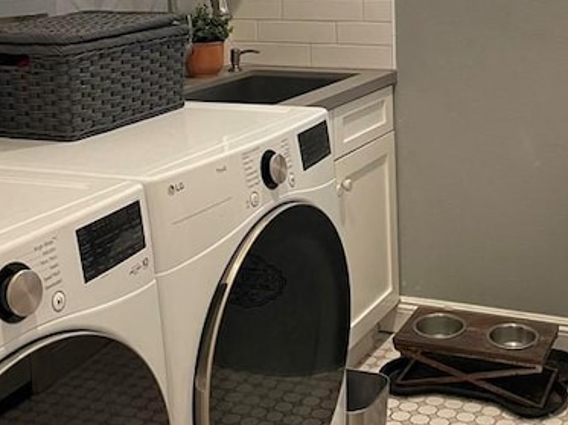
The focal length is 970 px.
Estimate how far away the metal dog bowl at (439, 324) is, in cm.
287.3
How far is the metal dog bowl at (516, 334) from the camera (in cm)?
280.3
